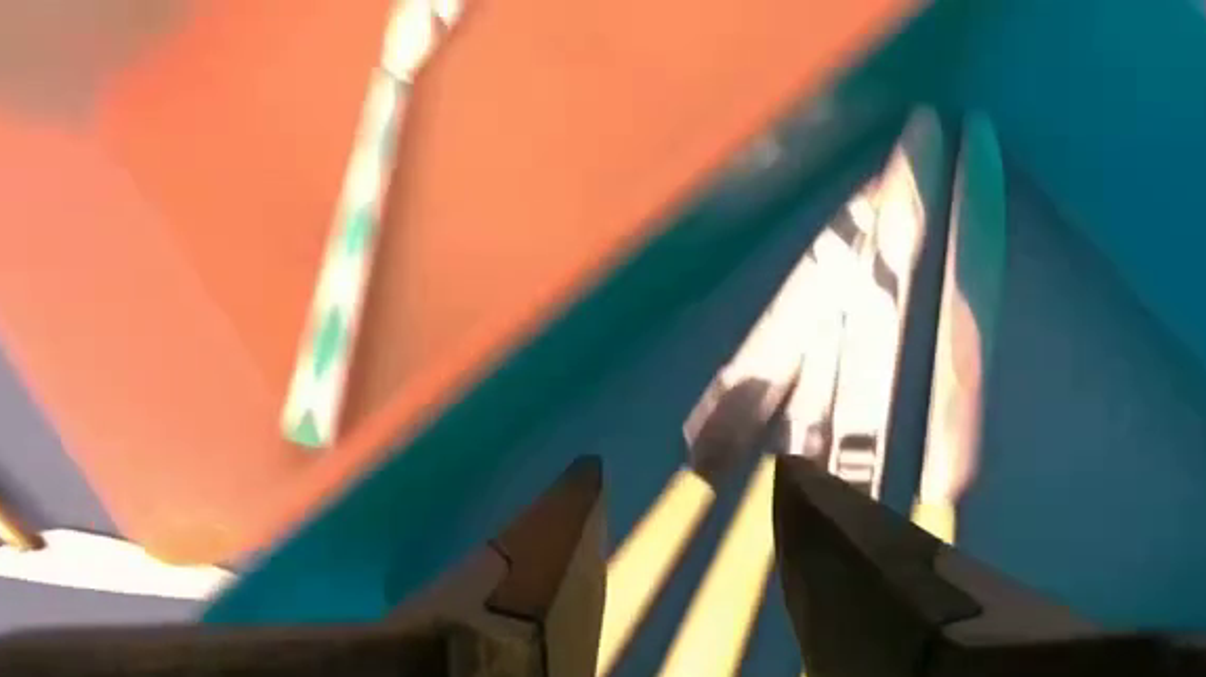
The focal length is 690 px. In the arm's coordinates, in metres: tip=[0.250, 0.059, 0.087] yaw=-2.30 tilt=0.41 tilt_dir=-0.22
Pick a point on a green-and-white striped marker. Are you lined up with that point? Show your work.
Green-and-white striped marker: pixel (410, 43)
Where the gripper would land: (731, 442)
Gap right in the picture ≈ -0.099 m
Gap up in the picture ≈ 0.122 m
Picture right, in the arm's axes = (cos(yaw), sin(yaw)) = (cos(-2.30), sin(-2.30)) = (-0.666, -0.746)
Picture up, in the arm's axes = (-sin(yaw), cos(yaw)) = (0.746, -0.666)
Move = gap right * picture right + gap up * picture up = -0.099 * (-0.666, -0.746) + 0.122 * (0.746, -0.666) = (0.157, -0.007) m
Goal = tip + move = (0.250, 0.059) + (0.157, -0.007) = (0.407, 0.052) m
Length of the move = sqrt(0.157^2 + (-0.007)^2) = 0.157 m
Lined up (within 0.02 m)? 0.157 >= 0.02, so no
